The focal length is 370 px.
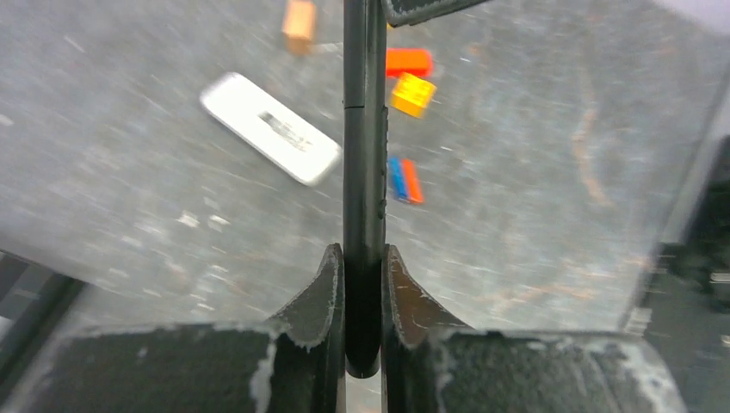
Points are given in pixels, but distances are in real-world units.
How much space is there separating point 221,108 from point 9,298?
0.669 ft

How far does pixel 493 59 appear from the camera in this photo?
0.42 m

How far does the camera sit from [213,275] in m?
0.30

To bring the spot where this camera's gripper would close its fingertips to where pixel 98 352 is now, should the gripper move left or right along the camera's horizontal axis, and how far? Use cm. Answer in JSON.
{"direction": "left", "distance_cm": 2.3}

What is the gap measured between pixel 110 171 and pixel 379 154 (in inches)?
12.03

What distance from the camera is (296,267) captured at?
30.6 cm

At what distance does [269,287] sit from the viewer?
29.7cm

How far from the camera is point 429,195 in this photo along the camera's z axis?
13.59 inches

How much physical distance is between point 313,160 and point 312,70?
0.12 meters

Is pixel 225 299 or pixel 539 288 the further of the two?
pixel 539 288

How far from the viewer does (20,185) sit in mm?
306

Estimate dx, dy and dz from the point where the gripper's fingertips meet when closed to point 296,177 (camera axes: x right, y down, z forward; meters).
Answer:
(-0.063, -0.045, 0.176)

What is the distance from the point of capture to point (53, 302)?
26.0cm

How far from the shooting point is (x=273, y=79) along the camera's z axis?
14.80 inches

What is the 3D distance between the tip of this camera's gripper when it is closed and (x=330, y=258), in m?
0.03

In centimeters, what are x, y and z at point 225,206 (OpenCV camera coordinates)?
(-12.5, -0.1, 31.9)

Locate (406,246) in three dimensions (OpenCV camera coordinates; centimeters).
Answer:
(3.1, 3.4, 32.3)

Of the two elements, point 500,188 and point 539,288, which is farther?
point 500,188

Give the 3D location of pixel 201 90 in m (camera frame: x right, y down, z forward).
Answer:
(-0.166, -0.114, 0.361)

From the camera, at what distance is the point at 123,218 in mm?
305

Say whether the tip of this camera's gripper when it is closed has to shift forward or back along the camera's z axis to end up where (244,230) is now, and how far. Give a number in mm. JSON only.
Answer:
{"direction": "forward", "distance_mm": 164}

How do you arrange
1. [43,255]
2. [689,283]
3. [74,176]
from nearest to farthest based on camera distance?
1. [43,255]
2. [74,176]
3. [689,283]

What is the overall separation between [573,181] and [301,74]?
11.66 inches

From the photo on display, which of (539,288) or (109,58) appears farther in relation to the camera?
(109,58)

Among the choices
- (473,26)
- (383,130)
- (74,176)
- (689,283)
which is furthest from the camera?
(473,26)

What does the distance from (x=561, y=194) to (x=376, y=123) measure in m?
0.31

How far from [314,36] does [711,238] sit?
449 millimetres
